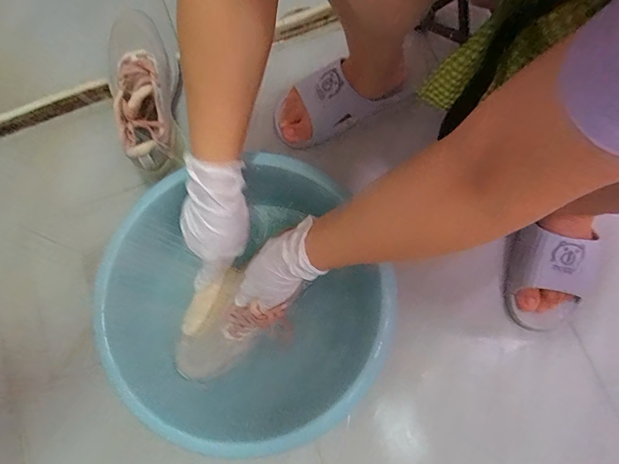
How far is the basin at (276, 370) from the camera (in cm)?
46.4
